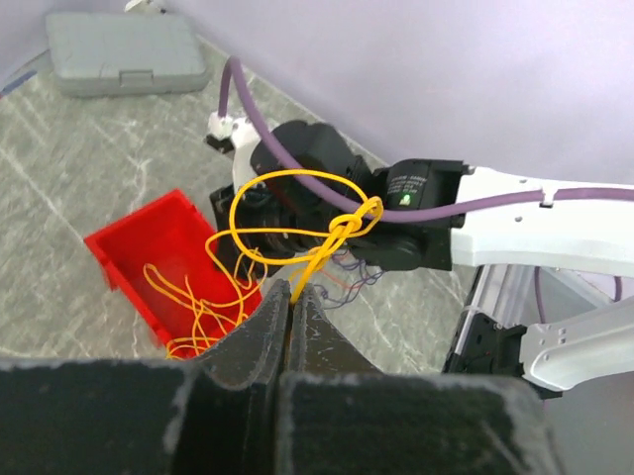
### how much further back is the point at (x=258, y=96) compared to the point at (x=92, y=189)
15.0 cm

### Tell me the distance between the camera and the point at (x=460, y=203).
29.6 cm

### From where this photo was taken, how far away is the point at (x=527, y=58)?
52.9 cm

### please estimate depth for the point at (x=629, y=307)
37.9 cm

